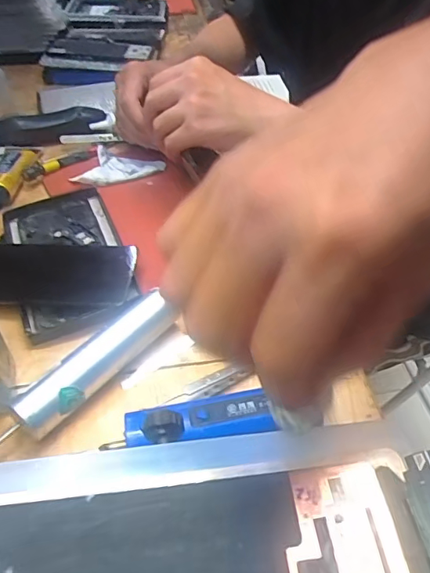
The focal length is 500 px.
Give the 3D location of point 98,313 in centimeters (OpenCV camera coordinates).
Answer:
(-9.7, 2.2, 41.8)

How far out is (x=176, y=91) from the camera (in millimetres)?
452

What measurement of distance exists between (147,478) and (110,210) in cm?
36.8

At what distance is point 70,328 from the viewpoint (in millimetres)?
417

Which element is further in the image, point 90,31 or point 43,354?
point 90,31

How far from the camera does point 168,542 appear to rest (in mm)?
180

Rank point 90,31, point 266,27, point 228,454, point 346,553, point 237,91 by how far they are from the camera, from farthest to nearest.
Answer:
1. point 90,31
2. point 266,27
3. point 237,91
4. point 228,454
5. point 346,553

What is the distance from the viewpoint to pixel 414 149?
0.499 feet

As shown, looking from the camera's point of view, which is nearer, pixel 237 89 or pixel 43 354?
pixel 43 354

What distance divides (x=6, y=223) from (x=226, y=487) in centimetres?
40.7

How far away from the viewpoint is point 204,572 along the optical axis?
0.17 meters

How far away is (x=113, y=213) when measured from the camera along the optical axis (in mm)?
520

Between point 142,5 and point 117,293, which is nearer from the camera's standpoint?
point 117,293

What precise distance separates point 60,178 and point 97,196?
0.07 meters

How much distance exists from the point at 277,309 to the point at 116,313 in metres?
0.28

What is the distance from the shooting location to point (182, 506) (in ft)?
0.62

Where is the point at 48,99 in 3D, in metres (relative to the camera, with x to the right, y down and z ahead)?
(-0.225, -0.253, 0.670)

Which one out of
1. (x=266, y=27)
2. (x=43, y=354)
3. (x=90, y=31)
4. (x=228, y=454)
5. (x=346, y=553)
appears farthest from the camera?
(x=90, y=31)

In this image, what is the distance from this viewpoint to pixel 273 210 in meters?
0.15

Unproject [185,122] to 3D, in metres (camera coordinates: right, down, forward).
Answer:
(-0.027, -0.150, 0.451)

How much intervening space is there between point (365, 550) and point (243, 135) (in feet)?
1.20

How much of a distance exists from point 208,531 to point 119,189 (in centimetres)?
42.7

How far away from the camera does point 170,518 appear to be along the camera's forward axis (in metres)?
0.19
